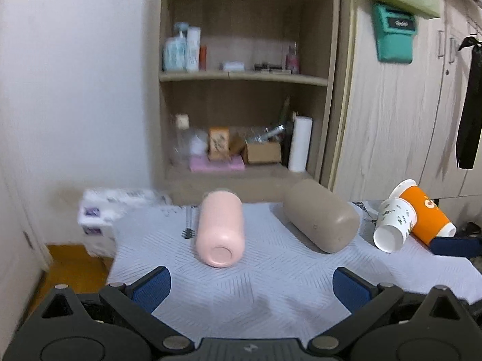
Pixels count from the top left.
Going sideways from the right border of the picture to the pink cup at <220, 244>, would the path cross the white paper cup at <398, 218>'s horizontal position?
yes
In a horizontally flipped copy of this image, which side of the pink cup at <220, 244> would the white paper cup at <398, 218> be on, right or left?
left
